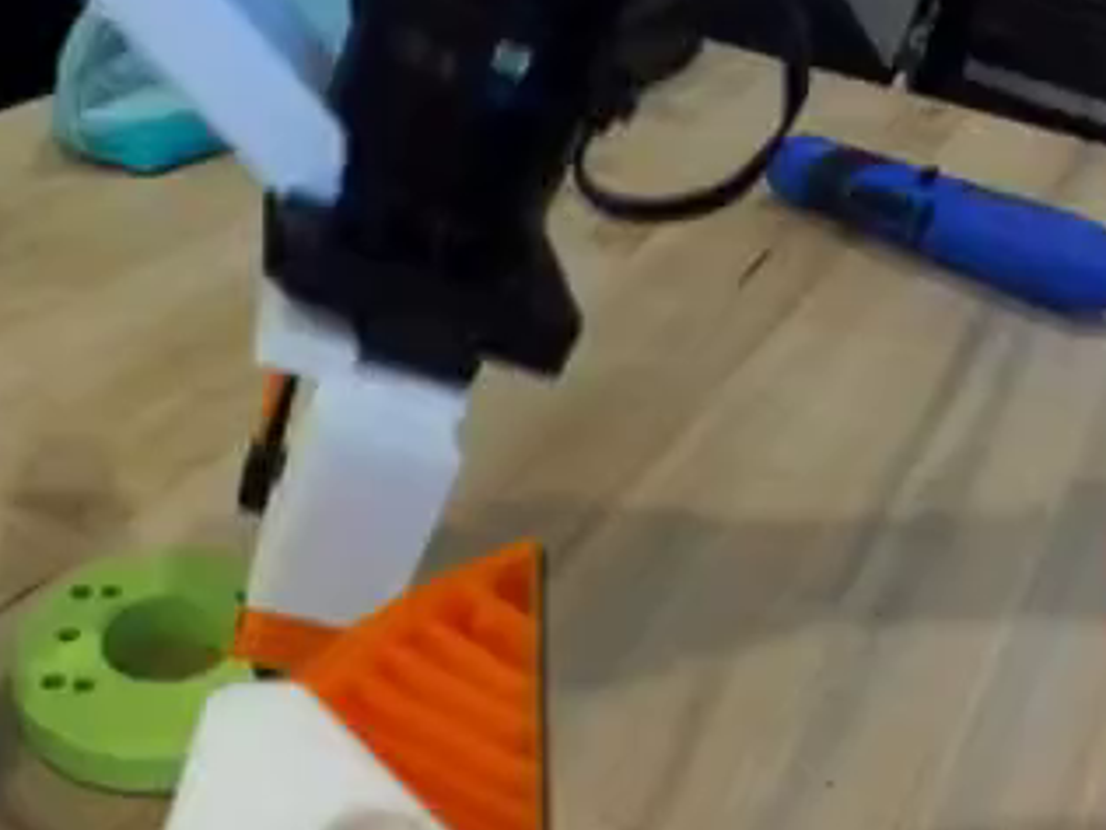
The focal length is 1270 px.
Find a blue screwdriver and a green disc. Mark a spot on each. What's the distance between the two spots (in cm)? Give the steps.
Blue screwdriver: pixel (1044, 253), depth ≈ 63.0 cm
Green disc: pixel (127, 632), depth ≈ 38.4 cm
Offset in the image plane ≈ 41.0 cm
Depth offset = 63.0 - 38.4 = 24.6 cm
Straight-line distance = √(offset in the image plane² + depth offset²) = √(41.0² + 24.6²) = 47.8 cm
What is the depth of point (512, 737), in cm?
15.9
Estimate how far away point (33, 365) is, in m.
0.518
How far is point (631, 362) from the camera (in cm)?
56.5
